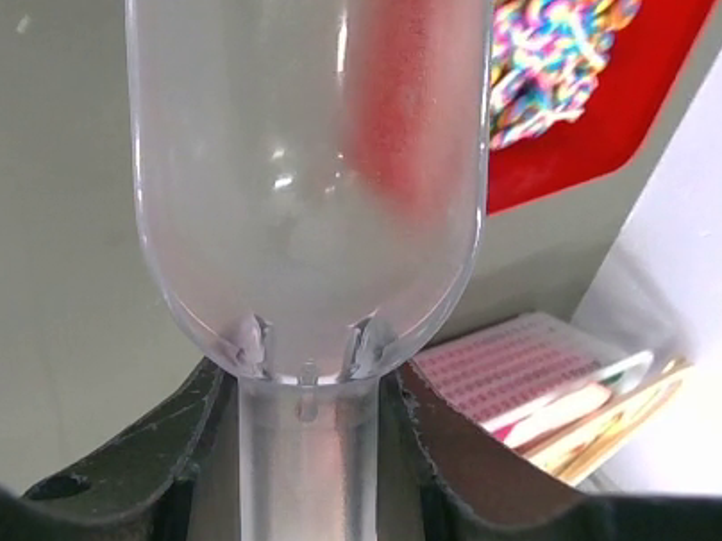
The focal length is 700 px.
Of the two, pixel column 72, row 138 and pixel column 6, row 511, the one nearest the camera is pixel column 6, row 511.
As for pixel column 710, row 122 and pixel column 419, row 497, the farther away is pixel column 710, row 122.
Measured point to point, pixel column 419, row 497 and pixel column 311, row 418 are 5.2cm apart.
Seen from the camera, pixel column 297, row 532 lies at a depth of 12.6cm.
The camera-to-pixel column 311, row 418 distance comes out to 12.3cm.
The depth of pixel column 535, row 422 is 52.4cm.
